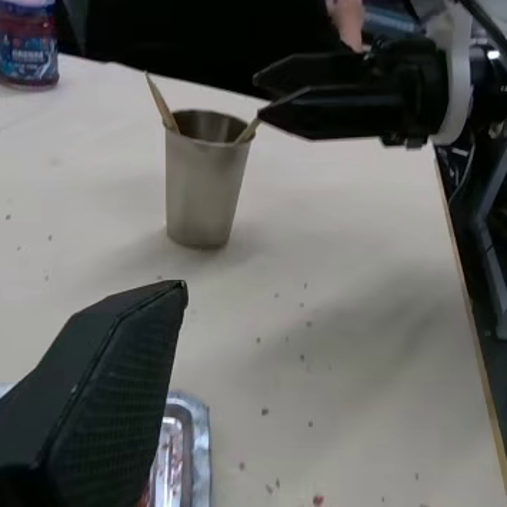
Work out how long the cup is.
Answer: Approximately 3.7 inches.
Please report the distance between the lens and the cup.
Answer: Approximately 14.5 inches.
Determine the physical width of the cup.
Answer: Approximately 1.9 inches.
